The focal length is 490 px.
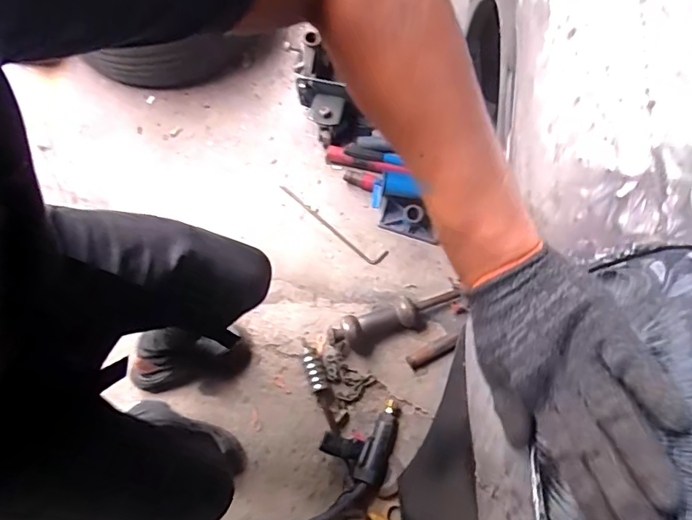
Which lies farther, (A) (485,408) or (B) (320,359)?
(B) (320,359)

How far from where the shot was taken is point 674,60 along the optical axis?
307 millimetres

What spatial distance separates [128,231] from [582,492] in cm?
60.2

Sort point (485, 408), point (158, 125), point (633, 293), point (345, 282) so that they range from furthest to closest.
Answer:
1. point (158, 125)
2. point (345, 282)
3. point (485, 408)
4. point (633, 293)

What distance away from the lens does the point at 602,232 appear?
330 millimetres

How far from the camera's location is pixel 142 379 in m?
1.166

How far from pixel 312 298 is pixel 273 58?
2.448 feet

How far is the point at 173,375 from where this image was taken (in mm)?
1198

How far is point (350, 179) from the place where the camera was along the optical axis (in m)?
1.374

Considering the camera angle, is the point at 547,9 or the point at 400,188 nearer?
the point at 547,9

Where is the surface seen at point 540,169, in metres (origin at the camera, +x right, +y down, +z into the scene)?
(0.156, -0.072, 0.396)

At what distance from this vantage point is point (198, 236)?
0.765 meters

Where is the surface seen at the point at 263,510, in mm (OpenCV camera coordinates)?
(-184, 560, 1108)

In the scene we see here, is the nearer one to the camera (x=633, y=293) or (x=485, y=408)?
(x=633, y=293)

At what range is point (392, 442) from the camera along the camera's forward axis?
114.0 centimetres

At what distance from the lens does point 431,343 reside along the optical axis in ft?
3.998

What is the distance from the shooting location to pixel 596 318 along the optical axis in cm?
29.2

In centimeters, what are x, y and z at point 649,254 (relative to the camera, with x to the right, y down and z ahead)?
(17.9, -0.3, 29.1)

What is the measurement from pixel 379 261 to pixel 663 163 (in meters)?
1.008

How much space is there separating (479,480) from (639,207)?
26.1 centimetres

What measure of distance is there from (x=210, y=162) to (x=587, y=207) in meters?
1.256

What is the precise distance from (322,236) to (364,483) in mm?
621

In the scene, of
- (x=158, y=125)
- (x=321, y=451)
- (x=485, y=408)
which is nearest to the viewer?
(x=485, y=408)
